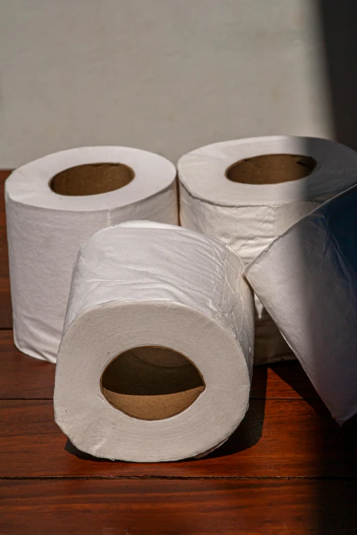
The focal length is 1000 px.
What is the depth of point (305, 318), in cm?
46.5
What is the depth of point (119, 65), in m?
0.607
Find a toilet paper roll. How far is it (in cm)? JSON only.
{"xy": [154, 344], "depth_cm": 43.9}
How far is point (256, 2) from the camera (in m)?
0.591
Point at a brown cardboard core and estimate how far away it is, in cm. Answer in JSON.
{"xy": [151, 382], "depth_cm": 49.1}
